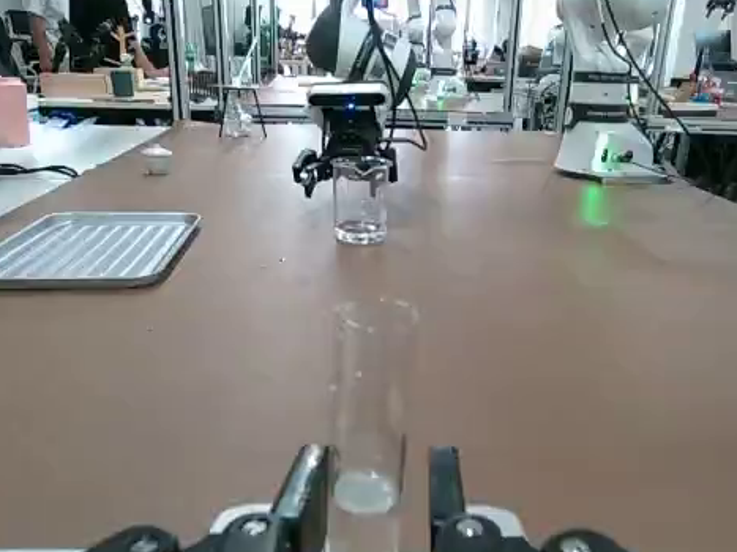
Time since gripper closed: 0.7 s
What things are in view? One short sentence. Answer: A brown table holds a metal tray, clear glassware, a small white object and robot arms, with a busy workspace behind.
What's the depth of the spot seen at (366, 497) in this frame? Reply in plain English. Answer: It's about 0.148 m away.
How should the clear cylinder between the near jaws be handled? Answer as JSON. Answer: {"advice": "Grip it gently and keep it upright, as it looks fragile and may tip or break."}
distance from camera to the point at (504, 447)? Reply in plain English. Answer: It's roughly 0.384 m from the lens.
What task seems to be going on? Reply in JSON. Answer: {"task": "two robot grippers handling clear glassware on a table"}
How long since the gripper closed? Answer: 0.7 s
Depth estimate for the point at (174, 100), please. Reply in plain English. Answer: Looks like 2.029 m.
